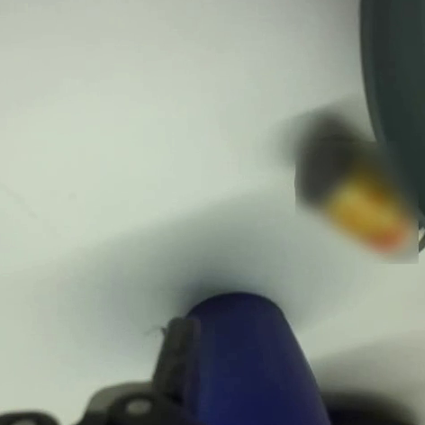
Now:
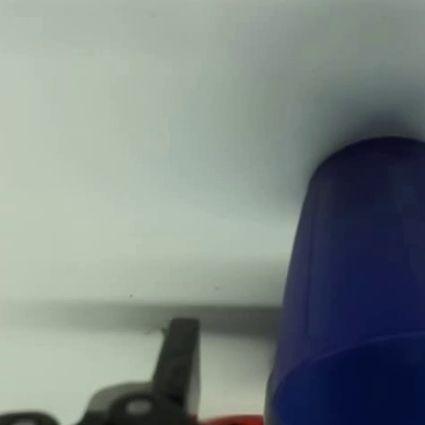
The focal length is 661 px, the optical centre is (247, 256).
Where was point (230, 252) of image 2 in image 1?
hidden
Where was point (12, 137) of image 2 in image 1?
out of view
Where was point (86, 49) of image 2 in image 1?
[1, 312]
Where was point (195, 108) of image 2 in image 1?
[83, 321]
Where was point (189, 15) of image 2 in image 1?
[45, 277]
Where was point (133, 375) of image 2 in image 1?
out of view
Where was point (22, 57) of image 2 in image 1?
out of view
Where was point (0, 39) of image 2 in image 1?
out of view
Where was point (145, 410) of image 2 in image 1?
on the gripper
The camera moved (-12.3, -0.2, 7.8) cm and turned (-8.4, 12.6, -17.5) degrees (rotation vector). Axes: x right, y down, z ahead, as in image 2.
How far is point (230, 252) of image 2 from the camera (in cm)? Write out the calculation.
Match in image 1: hidden, so can't triangulate
Depth ≈ 26.0 cm
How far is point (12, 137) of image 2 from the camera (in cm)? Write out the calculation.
Match in image 1: out of view, so can't triangulate
Depth ≈ 21.3 cm
